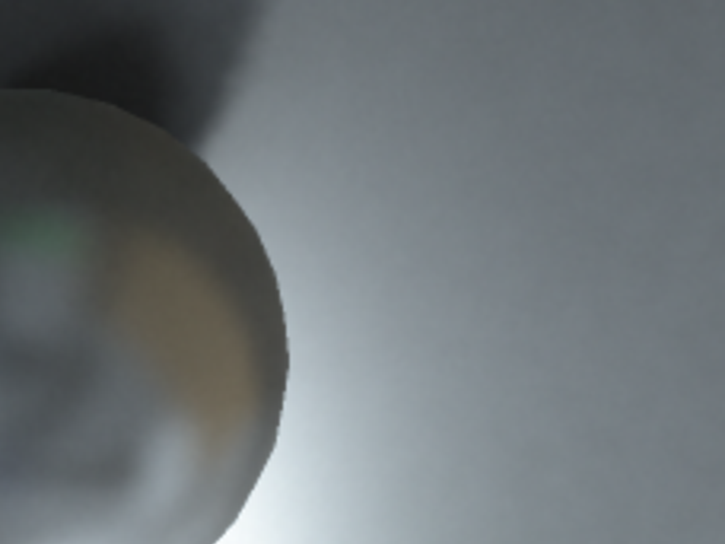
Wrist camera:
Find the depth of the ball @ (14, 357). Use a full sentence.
The ball @ (14, 357) has a depth from the camera of 3.9in.

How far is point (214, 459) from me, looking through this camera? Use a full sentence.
The distance between the lens and point (214, 459) is 4.4in.

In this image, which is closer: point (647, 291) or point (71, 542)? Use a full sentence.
Of point (647, 291) and point (71, 542), the shallower in depth is point (71, 542).

